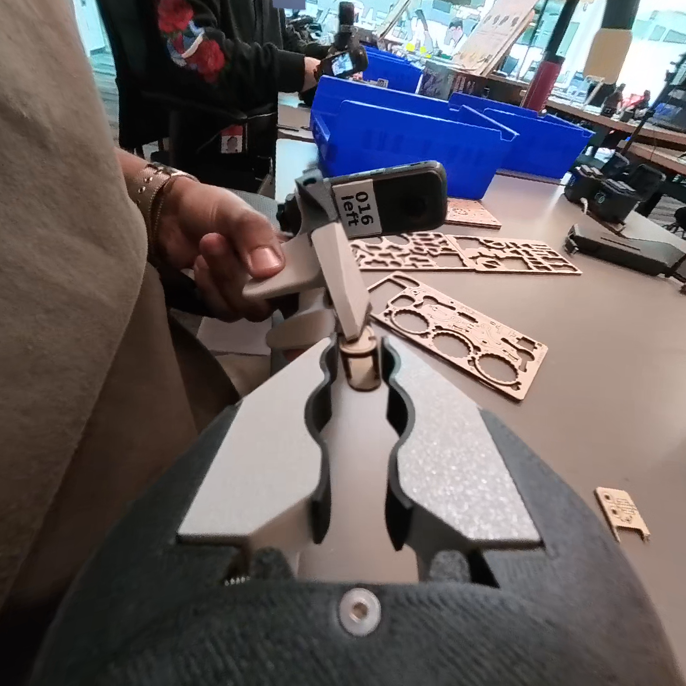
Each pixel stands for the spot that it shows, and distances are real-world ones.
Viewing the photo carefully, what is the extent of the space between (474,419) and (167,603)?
0.073m

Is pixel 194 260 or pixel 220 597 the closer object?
pixel 220 597

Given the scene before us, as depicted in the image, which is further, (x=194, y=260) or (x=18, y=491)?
(x=194, y=260)

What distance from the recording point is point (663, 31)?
479.3cm

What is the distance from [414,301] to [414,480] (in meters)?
0.280

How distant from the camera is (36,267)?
0.109m

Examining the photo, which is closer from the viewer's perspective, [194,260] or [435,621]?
[435,621]

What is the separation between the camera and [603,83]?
7.091ft

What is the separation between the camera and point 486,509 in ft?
0.211

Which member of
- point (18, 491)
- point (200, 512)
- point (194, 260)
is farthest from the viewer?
point (194, 260)

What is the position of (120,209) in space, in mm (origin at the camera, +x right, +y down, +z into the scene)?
(-89, -53, 154)

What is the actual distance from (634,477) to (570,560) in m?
0.229

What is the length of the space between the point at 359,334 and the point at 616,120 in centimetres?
257.1

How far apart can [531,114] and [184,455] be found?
3.890ft

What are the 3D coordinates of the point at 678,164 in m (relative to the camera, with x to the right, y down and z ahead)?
(1.499, -0.779, 1.553)

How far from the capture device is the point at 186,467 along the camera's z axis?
7.7 cm

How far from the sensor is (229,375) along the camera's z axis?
0.238 m

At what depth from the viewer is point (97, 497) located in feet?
0.418

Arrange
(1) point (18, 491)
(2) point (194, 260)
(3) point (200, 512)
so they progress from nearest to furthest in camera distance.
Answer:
(3) point (200, 512) → (1) point (18, 491) → (2) point (194, 260)

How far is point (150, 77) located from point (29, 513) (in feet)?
3.612

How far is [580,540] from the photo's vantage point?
0.058 metres

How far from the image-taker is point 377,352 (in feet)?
0.467

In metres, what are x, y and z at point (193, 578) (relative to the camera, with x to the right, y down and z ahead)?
(-0.024, 0.039, 0.056)
